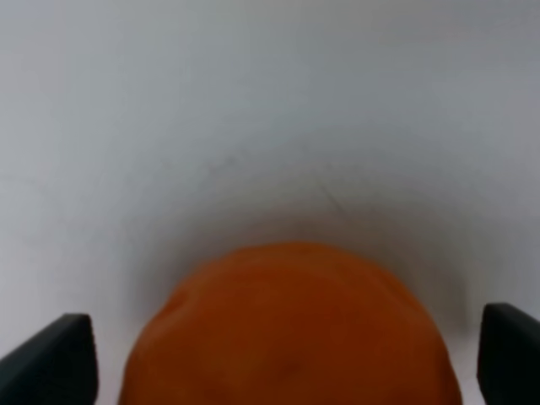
1. Of the surface at (228, 159) and the surface at (341, 363), which is a longer way from the camera?
The surface at (228, 159) is the more distant one.
2. What depth does the camera see the surface at (321, 64) at?
The depth is 129 mm.
3. Give me the range from the camera to the surface at (140, 24).
129 mm.
4. Please tell me the depth of the surface at (72, 67) as seen from the camera.
132 mm.
5. Looking at this photo, what's the depth of the surface at (398, 195)?
It's roughly 133 mm from the lens.
